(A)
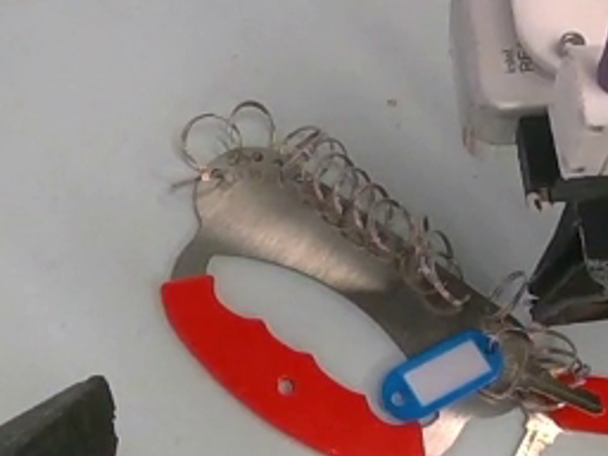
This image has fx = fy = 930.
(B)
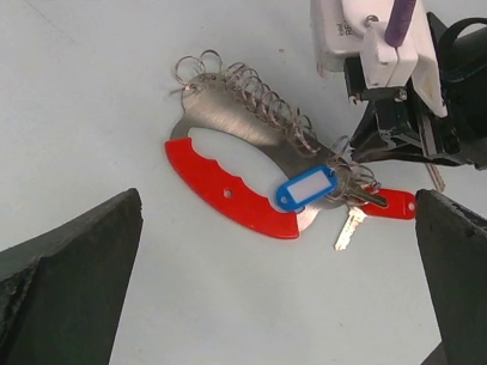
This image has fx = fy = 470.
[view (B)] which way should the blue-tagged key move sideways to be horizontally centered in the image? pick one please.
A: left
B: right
A
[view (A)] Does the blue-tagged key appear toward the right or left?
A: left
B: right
B
